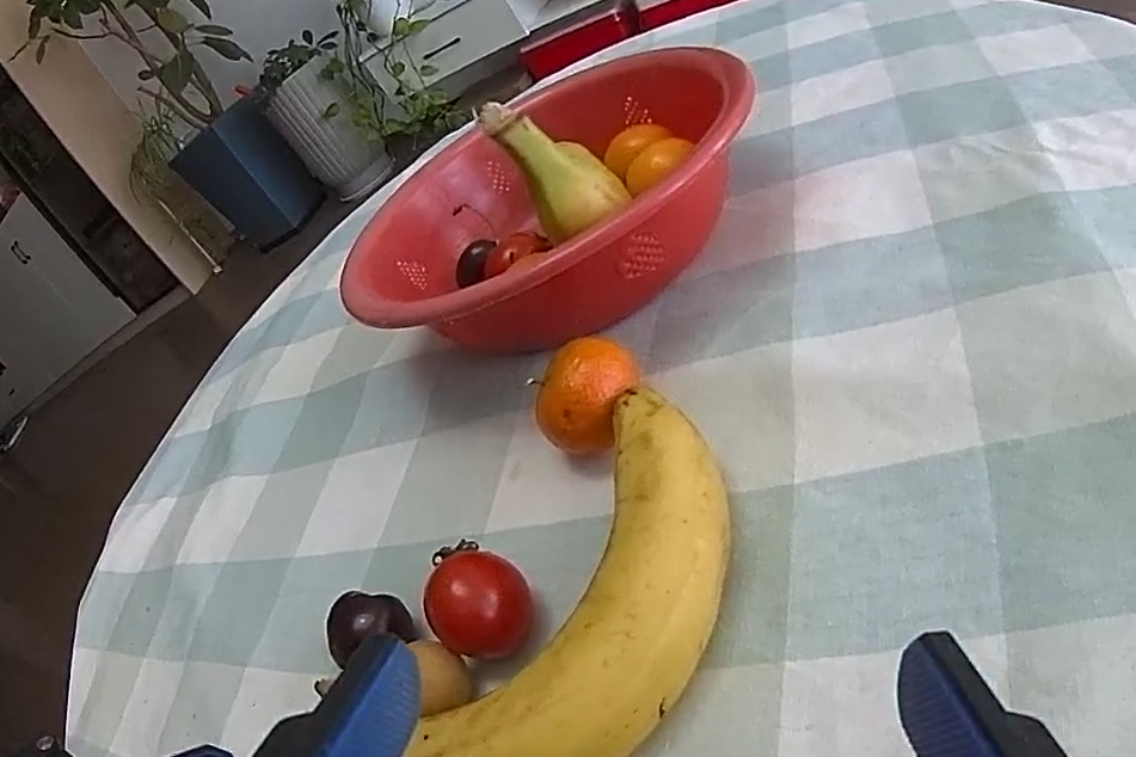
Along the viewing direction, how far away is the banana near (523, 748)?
~15.3 centimeters.

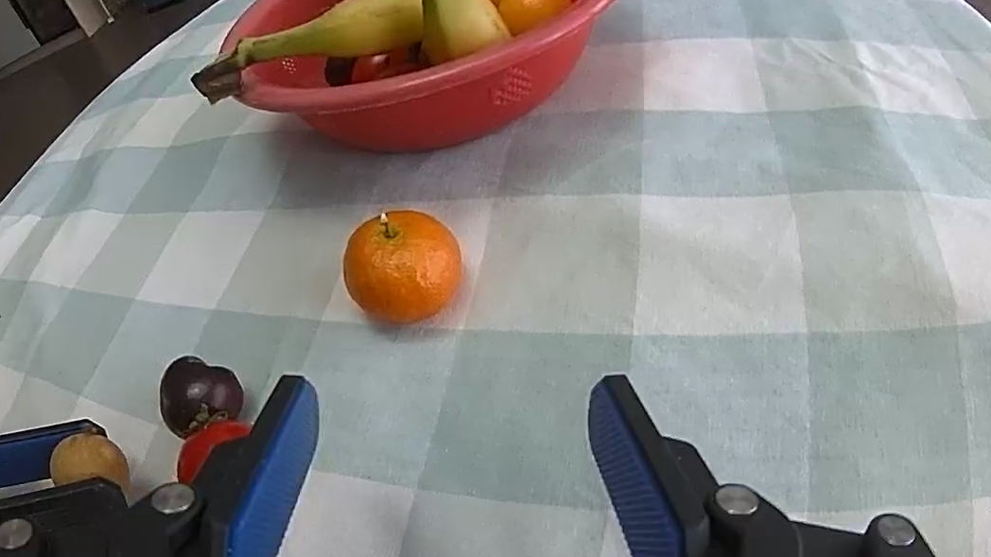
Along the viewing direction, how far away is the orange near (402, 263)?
~17.4 centimeters.

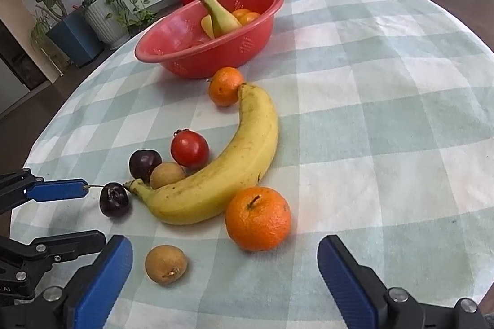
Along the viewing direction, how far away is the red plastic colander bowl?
~34.5 centimeters.

